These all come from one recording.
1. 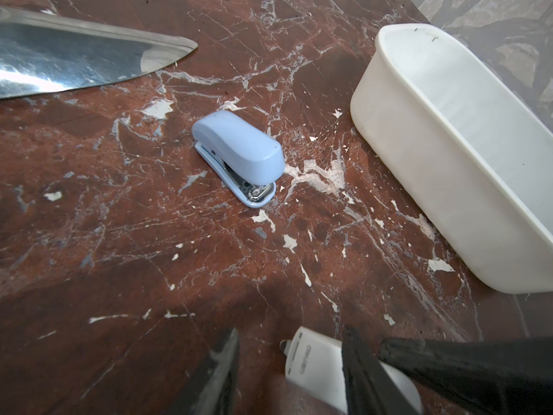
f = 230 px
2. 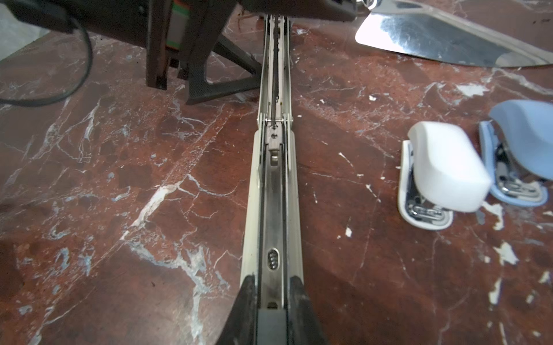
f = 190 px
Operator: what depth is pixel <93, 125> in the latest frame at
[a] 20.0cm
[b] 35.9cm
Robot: [a]
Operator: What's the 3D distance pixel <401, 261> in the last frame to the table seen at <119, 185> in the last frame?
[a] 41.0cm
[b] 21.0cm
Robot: [b]
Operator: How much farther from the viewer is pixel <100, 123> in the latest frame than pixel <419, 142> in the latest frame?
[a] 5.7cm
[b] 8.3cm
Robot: [b]
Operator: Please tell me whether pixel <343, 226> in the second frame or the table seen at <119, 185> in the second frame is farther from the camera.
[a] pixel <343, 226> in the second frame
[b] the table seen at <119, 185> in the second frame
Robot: [b]
